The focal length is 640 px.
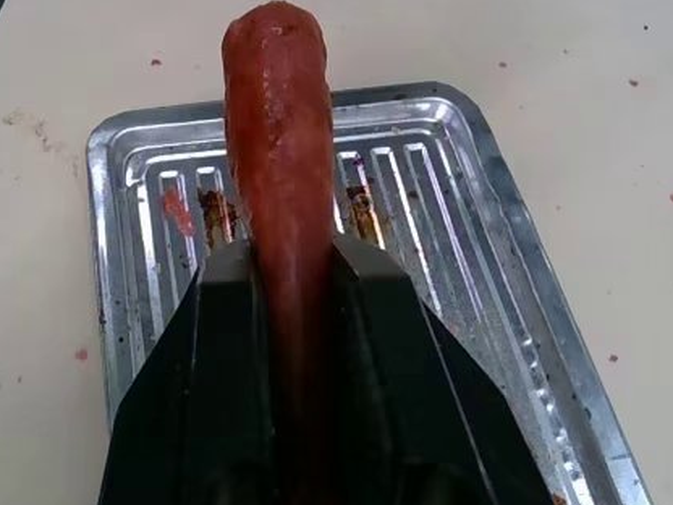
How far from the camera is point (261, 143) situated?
8.8 centimetres

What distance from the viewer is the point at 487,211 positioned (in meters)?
0.227

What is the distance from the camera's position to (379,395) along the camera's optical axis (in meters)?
0.063

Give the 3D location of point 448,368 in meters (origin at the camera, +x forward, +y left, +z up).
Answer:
(0.069, -0.011, -0.012)

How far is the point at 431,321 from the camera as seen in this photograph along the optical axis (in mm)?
75

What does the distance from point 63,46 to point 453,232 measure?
16.3 cm

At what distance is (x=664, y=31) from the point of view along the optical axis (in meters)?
0.283

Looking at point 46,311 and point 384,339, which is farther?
point 46,311

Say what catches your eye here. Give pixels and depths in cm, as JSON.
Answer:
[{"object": "sausage", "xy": [280, 130], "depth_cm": 8.8}, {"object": "tray", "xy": [529, 301], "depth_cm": 21.6}]

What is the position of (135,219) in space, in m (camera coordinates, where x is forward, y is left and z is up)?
(0.206, 0.066, 0.011)

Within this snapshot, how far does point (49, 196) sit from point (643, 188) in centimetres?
21.2

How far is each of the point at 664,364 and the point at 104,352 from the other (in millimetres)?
175

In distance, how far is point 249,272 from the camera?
83 mm

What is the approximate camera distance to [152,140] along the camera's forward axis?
21.5 cm

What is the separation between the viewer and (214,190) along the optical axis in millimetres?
212

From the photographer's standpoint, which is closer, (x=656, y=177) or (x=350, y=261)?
(x=350, y=261)

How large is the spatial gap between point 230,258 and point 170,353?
0.070ft
